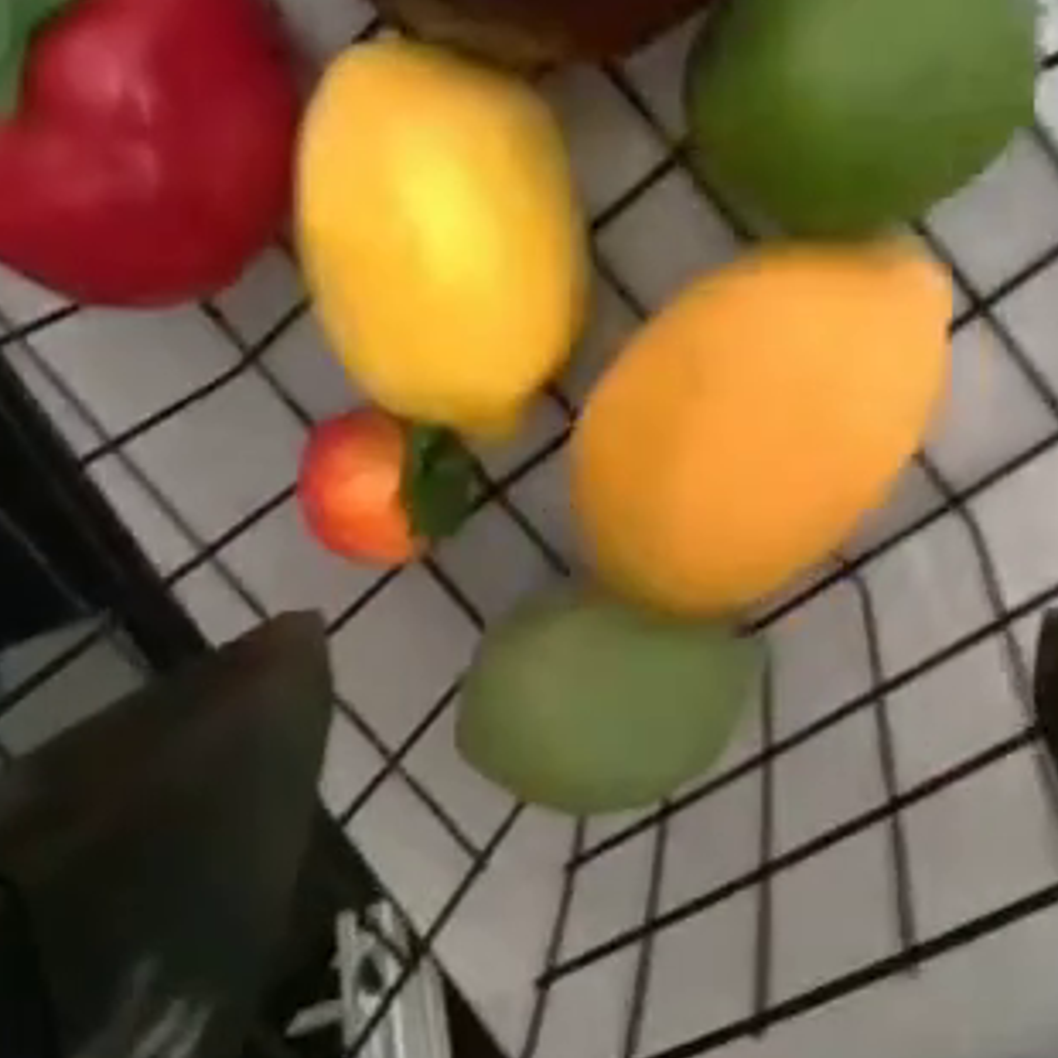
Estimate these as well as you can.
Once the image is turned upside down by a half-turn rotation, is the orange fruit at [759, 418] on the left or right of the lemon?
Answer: left
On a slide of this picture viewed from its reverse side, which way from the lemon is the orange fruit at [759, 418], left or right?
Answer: left
